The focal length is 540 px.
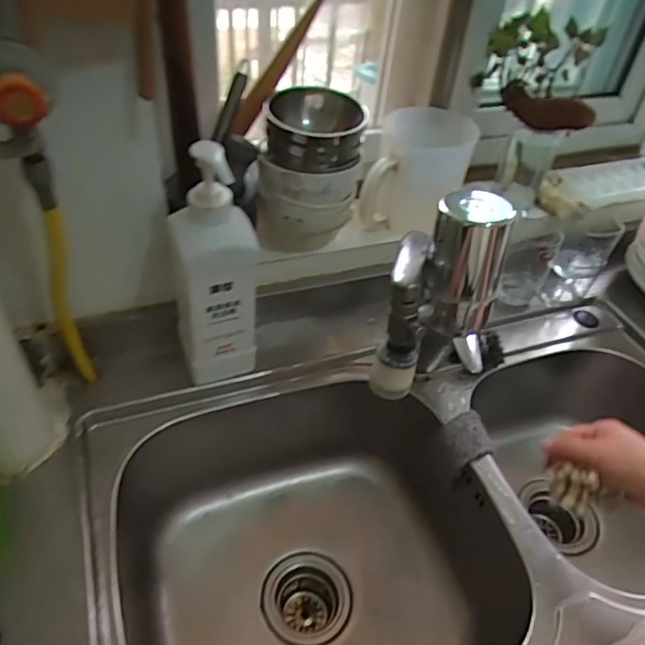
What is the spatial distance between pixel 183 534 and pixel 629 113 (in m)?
0.927

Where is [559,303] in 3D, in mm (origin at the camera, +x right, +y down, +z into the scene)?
(357, -28, 820)

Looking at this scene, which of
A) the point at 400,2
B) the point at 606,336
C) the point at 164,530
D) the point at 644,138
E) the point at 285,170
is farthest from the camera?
the point at 400,2

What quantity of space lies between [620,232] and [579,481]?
1.236 ft

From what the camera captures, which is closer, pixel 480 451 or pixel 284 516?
pixel 480 451

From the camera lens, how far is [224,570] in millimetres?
708

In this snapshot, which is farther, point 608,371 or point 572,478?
point 608,371

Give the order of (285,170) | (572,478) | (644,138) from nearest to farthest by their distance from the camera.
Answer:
1. (572,478)
2. (285,170)
3. (644,138)

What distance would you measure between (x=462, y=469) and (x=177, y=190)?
46.2 centimetres

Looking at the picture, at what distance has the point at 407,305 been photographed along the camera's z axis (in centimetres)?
45.4

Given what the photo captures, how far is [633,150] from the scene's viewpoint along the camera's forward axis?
96.0cm

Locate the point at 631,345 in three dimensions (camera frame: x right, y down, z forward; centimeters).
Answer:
(44.1, 3.3, 77.9)

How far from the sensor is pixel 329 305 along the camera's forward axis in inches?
30.08

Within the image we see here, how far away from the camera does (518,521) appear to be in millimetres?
575

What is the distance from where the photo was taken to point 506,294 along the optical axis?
81.9 centimetres

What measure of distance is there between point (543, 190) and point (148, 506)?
0.711 meters

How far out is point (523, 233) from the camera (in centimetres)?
79.6

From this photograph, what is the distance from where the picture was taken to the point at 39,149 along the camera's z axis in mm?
445

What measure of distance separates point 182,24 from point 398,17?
1.336 m

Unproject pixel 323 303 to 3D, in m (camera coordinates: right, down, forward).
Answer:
(0.001, -0.026, 0.758)

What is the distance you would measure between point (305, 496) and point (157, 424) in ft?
0.800

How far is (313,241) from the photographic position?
712 mm

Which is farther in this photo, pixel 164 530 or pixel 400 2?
pixel 400 2
